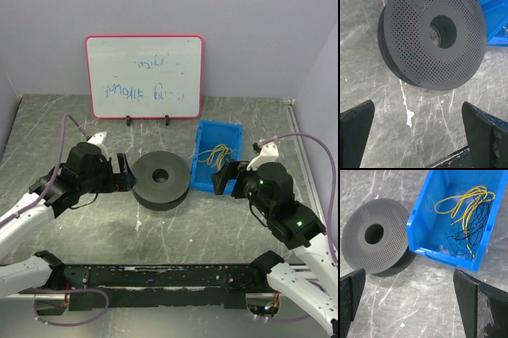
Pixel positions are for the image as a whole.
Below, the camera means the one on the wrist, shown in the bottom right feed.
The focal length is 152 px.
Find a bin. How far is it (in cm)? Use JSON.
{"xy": [421, 222], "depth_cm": 33.1}
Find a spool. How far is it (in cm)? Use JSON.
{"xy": [375, 238], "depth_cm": 41.0}
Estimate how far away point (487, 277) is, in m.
0.33
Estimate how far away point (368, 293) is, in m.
0.41
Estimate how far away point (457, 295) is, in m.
0.13
